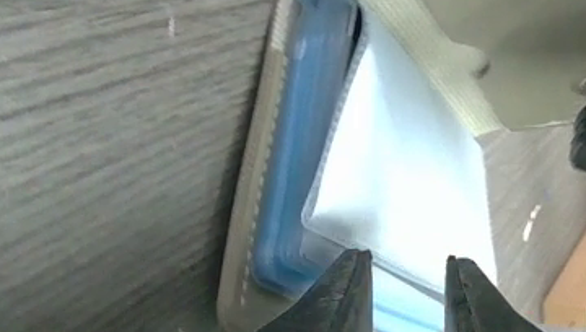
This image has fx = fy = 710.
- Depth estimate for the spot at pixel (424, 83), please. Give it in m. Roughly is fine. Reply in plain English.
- Along the camera's viewing axis, the spot at pixel (424, 83) is 0.19 meters out.
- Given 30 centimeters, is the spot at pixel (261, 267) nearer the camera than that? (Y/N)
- Y
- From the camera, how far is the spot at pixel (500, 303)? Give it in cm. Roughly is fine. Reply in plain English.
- From the viewpoint of this photo, the spot at pixel (500, 303) is 11 centimeters away.
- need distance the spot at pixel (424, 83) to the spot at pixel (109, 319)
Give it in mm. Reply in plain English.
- Between the spot at pixel (424, 83) and the spot at pixel (109, 319), the distance is 107 millimeters.
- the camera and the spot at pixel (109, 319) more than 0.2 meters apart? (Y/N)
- N
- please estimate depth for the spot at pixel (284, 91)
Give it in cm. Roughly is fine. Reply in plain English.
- The camera is separated from the spot at pixel (284, 91) by 15 centimeters.
